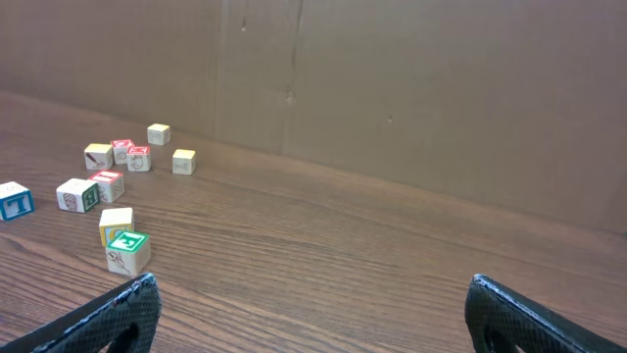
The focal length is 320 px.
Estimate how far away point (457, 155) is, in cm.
57.7
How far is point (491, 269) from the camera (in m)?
0.42
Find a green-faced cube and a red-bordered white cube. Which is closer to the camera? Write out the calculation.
Green-faced cube: pixel (127, 249), depth ≈ 30.6 cm
Red-bordered white cube: pixel (110, 179), depth ≈ 40.7 cm
Depths: 30.6 < 40.7
Closer to the camera: green-faced cube
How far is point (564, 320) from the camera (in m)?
0.07
